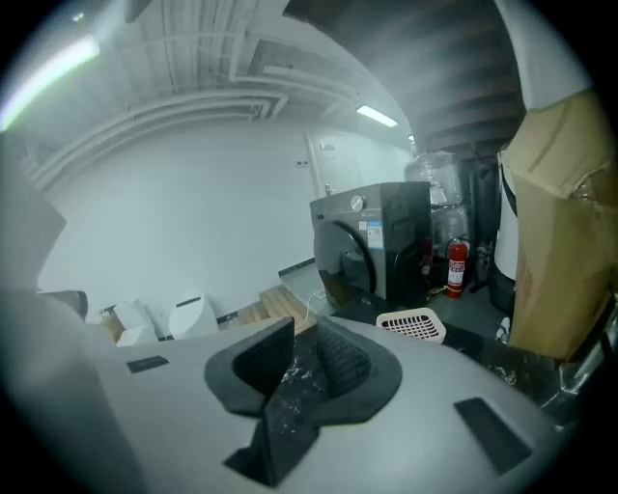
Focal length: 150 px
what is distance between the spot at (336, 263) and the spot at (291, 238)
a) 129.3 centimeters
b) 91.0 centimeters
a
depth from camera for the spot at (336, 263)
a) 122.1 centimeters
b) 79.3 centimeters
b
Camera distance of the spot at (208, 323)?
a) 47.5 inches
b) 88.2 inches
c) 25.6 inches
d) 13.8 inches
a
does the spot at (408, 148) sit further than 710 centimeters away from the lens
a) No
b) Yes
a
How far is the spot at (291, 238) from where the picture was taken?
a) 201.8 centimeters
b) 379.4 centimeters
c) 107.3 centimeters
a
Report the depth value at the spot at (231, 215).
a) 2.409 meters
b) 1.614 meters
b
